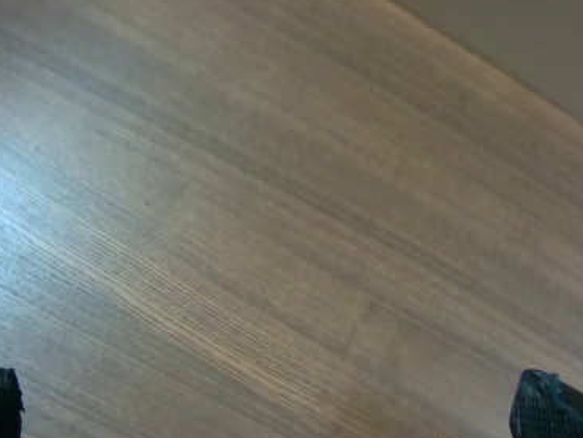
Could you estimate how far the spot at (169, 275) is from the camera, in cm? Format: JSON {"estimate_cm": 36.2}
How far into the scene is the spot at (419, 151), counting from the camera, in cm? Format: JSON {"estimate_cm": 46.2}
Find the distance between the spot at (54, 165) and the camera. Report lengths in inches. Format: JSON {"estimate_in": 14.4}
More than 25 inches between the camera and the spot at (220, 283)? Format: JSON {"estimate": false}
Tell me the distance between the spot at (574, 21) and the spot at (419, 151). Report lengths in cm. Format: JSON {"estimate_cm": 17.3}
